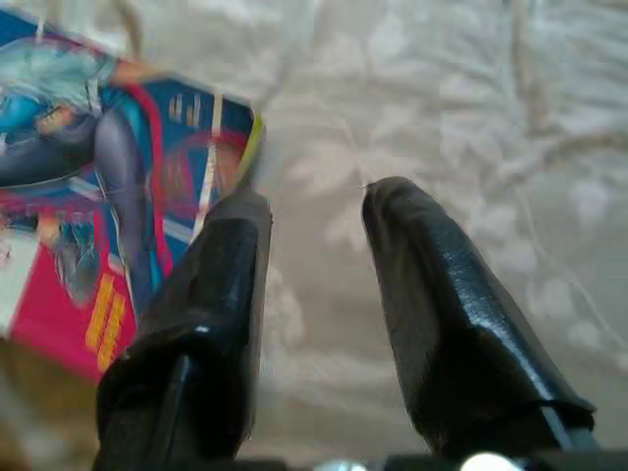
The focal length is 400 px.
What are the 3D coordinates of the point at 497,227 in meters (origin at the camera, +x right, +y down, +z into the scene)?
(0.104, -0.003, 0.221)

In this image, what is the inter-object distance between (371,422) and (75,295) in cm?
14.5

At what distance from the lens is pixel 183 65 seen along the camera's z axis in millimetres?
237

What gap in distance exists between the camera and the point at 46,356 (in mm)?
169

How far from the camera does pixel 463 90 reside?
0.257 m

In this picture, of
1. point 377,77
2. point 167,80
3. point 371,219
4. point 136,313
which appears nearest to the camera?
point 371,219

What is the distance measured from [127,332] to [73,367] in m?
0.025

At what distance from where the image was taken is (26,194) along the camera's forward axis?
18.9 cm

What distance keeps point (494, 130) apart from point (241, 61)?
164 millimetres

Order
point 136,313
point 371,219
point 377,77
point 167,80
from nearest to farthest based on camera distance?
point 371,219 → point 136,313 → point 167,80 → point 377,77

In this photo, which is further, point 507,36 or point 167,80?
point 507,36

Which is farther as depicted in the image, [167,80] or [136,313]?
[167,80]

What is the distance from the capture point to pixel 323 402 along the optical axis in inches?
7.09

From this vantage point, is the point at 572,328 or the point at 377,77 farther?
the point at 377,77

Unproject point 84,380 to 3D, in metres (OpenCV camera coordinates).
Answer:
(-0.102, 0.067, 0.178)

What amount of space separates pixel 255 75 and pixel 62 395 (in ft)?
0.651

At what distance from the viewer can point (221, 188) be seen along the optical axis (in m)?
0.196

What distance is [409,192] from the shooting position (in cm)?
8.8

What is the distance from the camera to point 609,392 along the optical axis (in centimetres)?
19.2

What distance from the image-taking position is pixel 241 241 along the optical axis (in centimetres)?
7.7

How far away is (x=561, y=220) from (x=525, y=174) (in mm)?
34

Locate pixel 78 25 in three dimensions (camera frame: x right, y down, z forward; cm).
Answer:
(-14.2, -12.6, 23.9)

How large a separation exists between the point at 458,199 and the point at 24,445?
247mm
